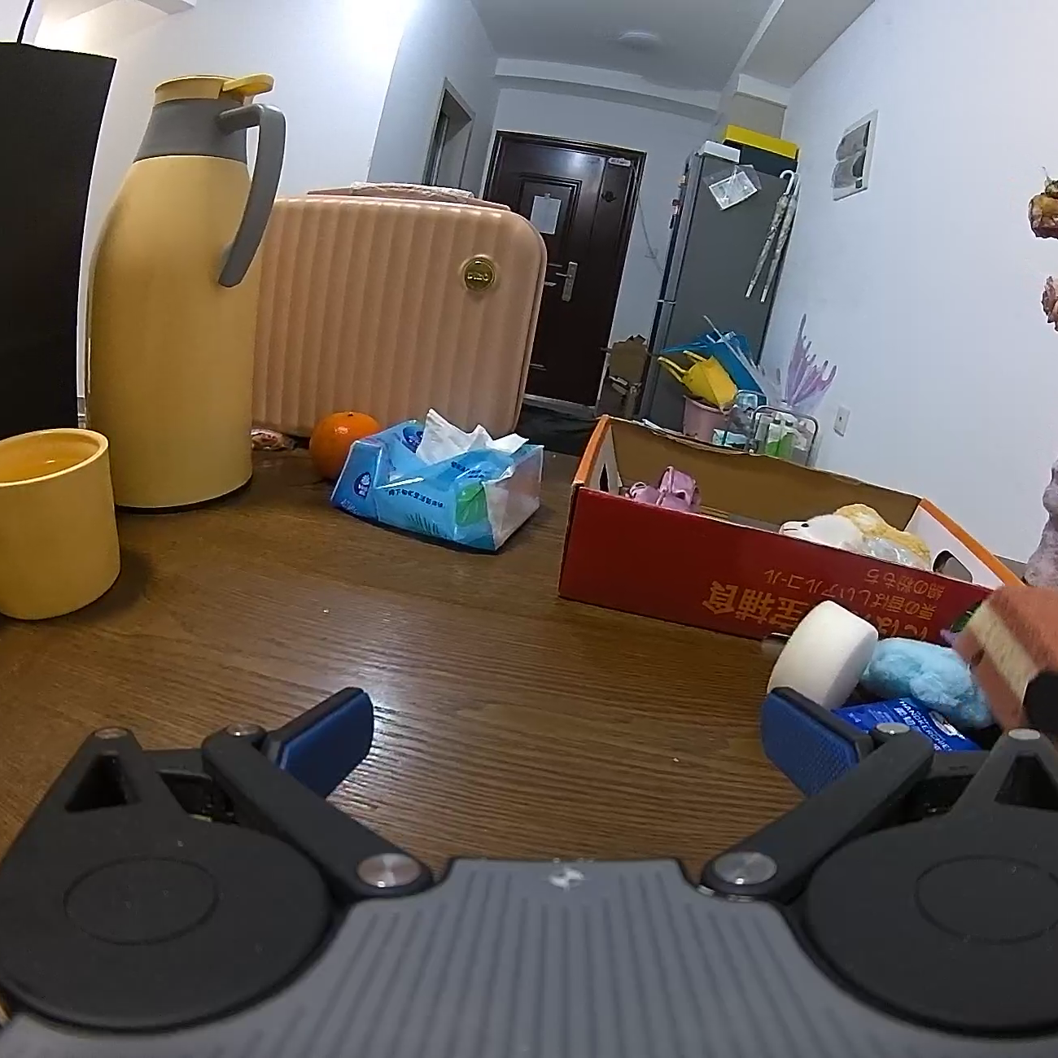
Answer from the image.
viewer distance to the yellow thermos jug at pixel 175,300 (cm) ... 31.2
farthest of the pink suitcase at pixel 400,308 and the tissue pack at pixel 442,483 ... pink suitcase
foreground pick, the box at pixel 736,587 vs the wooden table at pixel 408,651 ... wooden table
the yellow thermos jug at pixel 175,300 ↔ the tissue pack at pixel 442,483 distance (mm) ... 227
